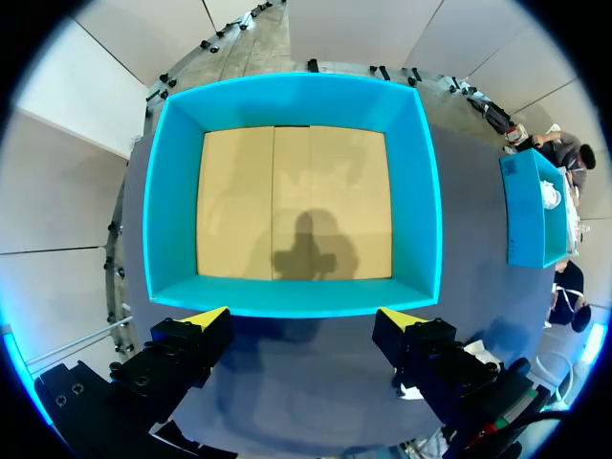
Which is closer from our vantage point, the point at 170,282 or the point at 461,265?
the point at 170,282

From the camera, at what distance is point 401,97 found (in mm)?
224

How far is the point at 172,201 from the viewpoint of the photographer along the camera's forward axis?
0.261 metres

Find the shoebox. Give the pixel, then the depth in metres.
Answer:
(287, 297), 0.249 metres

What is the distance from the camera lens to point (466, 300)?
0.346m

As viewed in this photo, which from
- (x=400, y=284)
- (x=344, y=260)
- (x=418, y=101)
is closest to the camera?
(x=418, y=101)

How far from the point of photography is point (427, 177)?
21.7cm

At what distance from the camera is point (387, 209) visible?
0.343m

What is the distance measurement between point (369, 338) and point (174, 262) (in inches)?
14.67

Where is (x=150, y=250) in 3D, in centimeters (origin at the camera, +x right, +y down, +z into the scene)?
(-19.9, 2.1, 20.7)

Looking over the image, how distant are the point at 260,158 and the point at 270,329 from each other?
0.311 meters

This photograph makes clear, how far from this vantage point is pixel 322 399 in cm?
34.2

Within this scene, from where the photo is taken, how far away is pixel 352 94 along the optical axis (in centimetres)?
23.9

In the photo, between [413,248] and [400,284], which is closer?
[413,248]

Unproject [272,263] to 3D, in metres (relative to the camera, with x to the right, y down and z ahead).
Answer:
(-0.054, 0.049, 0.337)

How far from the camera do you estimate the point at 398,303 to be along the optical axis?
8.16 inches

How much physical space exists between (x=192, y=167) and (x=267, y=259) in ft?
0.707

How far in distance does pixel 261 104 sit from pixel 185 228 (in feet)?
0.785
